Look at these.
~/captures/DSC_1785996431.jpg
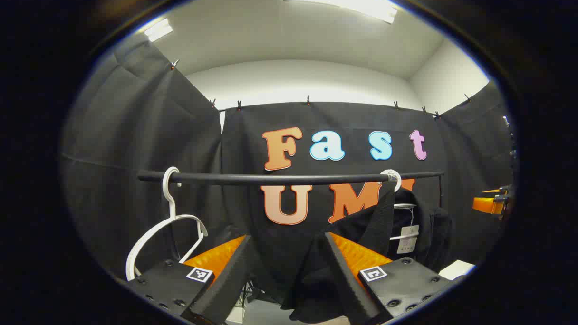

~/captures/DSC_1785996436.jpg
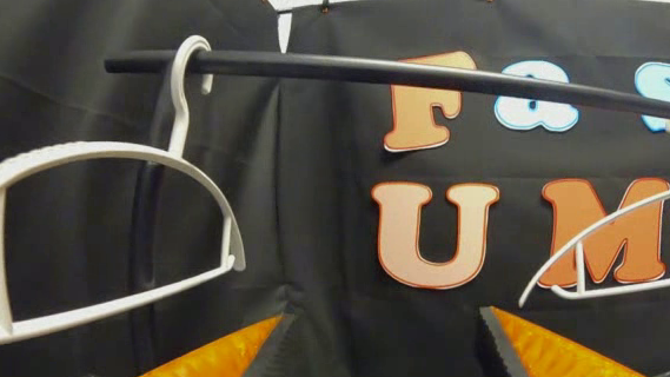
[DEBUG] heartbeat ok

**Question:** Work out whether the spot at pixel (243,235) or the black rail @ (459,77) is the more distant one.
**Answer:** spot at pixel (243,235)

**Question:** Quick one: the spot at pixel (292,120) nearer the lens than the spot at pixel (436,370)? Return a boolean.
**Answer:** false

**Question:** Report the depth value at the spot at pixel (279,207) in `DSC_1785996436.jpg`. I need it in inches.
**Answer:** 40.6

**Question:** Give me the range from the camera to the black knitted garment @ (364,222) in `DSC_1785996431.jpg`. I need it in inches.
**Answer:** 12.4

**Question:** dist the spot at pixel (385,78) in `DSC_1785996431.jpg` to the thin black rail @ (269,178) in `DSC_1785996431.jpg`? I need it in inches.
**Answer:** 97.0

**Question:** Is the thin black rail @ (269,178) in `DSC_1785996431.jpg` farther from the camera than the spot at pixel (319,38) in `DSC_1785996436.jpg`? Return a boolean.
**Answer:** false

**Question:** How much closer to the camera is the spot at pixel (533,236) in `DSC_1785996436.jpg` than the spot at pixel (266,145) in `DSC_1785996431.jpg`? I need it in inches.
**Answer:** 9.3

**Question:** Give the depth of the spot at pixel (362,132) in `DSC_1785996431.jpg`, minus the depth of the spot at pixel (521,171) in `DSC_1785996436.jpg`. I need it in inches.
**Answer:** 6.8

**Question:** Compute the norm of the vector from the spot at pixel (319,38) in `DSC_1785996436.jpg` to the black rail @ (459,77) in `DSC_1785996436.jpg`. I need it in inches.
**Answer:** 42.7

